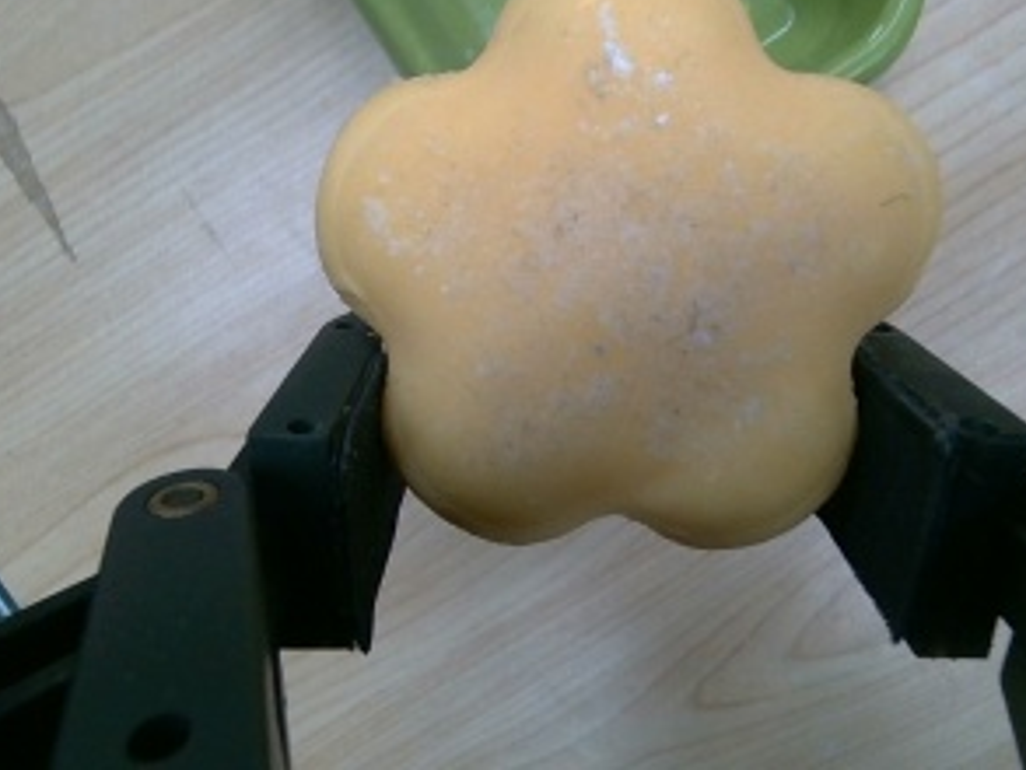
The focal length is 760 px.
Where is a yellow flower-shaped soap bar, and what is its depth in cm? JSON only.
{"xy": [632, 211], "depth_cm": 7.5}
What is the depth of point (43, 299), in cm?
19.5
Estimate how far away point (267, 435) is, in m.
0.072
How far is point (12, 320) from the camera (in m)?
0.197
